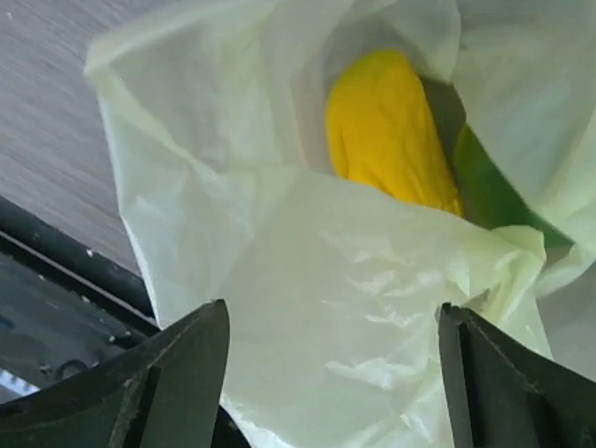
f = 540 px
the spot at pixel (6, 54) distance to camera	29 cm
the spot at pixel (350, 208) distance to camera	17 cm
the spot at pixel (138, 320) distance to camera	37 cm
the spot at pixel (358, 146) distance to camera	23 cm
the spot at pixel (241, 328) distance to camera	17 cm
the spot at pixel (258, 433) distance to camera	18 cm
